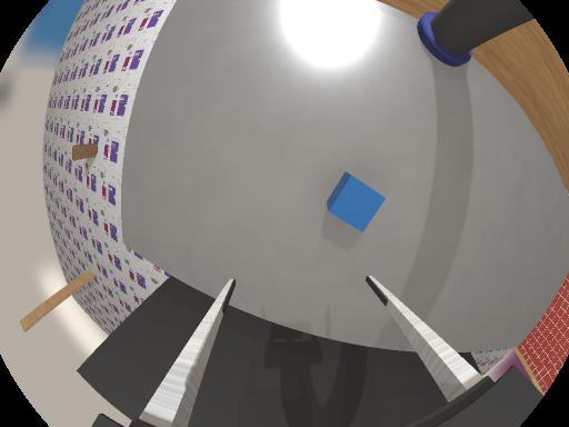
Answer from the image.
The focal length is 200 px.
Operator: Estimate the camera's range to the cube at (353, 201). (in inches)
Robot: 7.5in
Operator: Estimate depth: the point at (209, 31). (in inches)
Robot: 7.3in
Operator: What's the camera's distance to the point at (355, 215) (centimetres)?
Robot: 19.4cm
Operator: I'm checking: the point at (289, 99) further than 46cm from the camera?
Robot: Nope
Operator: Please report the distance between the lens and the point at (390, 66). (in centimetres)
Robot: 17.2cm
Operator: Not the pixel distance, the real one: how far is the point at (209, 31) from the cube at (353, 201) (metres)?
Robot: 0.311m
